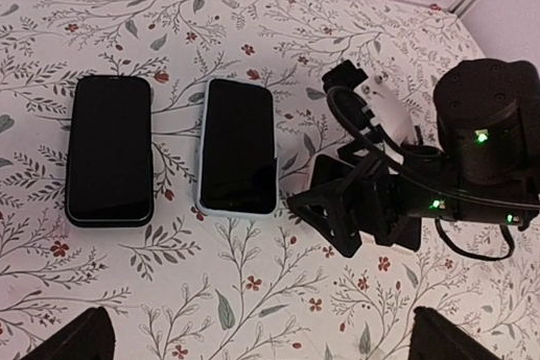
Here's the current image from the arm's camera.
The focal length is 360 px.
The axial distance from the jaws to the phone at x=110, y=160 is 7.7 inches.
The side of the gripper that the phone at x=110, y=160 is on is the left.
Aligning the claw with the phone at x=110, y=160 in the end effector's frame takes 5.1 inches left and 1.7 inches down.
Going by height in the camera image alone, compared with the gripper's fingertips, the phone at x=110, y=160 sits higher.
